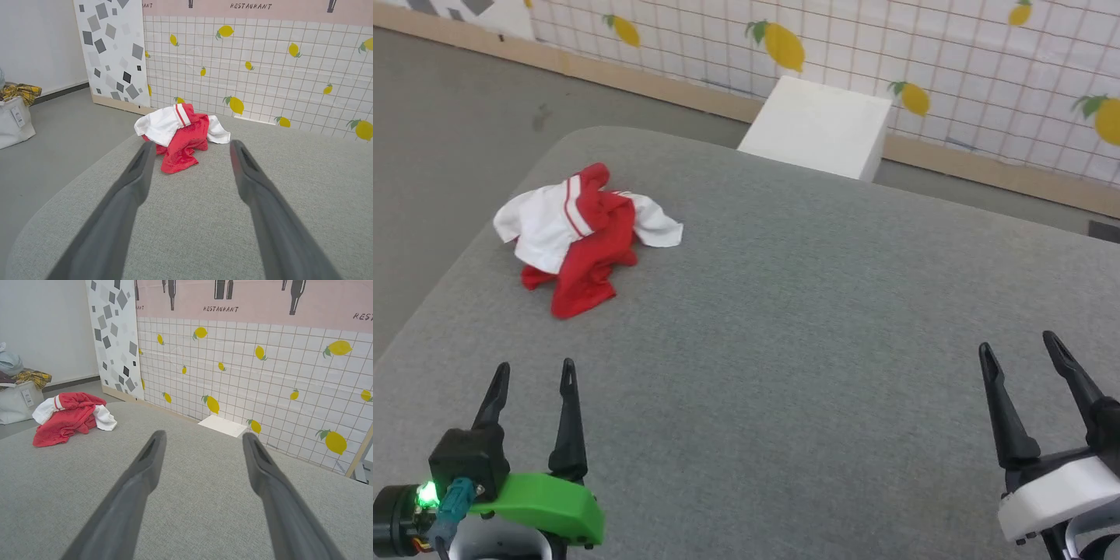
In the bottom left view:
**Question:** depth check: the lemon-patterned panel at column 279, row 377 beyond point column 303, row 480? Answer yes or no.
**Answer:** yes

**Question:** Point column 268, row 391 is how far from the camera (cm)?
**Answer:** 84.0

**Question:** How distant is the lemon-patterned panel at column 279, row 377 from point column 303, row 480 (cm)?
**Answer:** 57.2

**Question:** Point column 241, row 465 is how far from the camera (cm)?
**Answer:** 36.2

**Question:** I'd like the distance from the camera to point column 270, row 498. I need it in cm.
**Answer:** 7.0

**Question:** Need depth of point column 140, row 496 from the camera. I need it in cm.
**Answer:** 7.8

